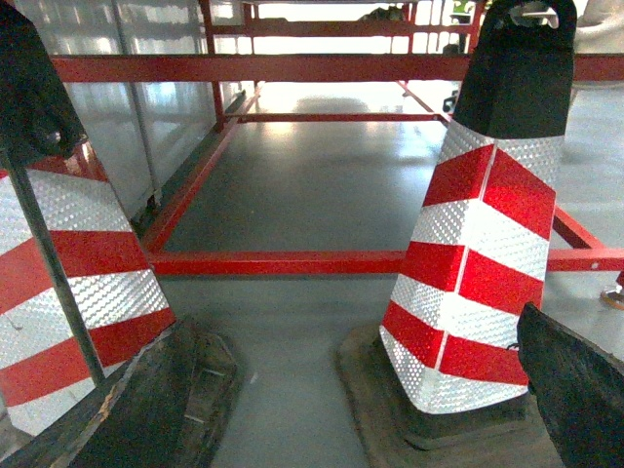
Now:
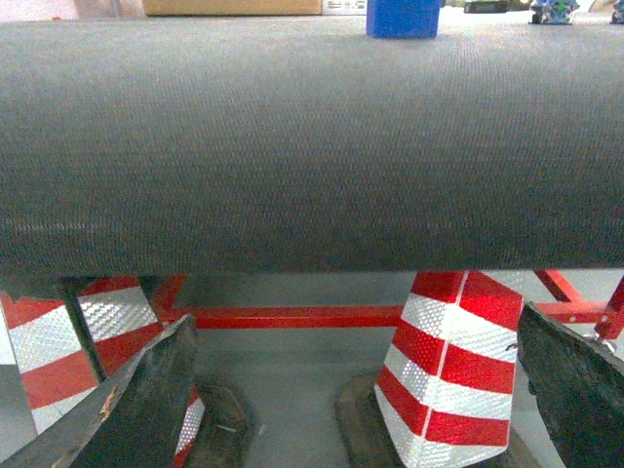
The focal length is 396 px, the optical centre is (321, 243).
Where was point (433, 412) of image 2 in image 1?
[449, 338]
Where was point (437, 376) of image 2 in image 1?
[455, 292]
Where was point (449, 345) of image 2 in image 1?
[470, 252]
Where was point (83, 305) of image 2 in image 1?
[35, 179]
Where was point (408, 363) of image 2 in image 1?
[420, 287]
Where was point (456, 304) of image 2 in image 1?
[479, 199]
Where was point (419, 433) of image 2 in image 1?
[433, 364]
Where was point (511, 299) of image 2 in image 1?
[542, 197]
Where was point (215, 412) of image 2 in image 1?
[202, 355]
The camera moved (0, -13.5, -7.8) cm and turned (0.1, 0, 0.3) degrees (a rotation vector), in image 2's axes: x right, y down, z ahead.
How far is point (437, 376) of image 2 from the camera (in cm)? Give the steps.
In image 1: (455, 292)
Lens distortion: small
Without the rotation = (455, 292) rotated by (-0.1, 0, -0.3) degrees = (455, 292)
Shift in y = 292 - 376 = -84 px
Pixels from centre = 292 - 243 = 49 px
Depth = (focal length * move down - pixels from centre * move ahead) / shift = (396 * (-13.5) - 49 * (-7.8)) / (-84) = (-5346 - (-382.2)) / (-84) = -4963.8 / (-84) = 59.1 cm
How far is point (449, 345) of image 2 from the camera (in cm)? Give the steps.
In image 1: (470, 252)
Lens distortion: small
Without the rotation = (470, 252) rotated by (-0.1, 0, -0.3) degrees = (470, 252)
Shift in y = 252 - 345 = -93 px
Pixels from centre = 252 - 243 = 9 px
Depth = (focal length * move down - pixels from centre * move ahead) / shift = (396 * (-13.5) - 9 * (-7.8)) / (-93) = (-5346 - (-70.2)) / (-93) = -5275.8 / (-93) = 56.7 cm
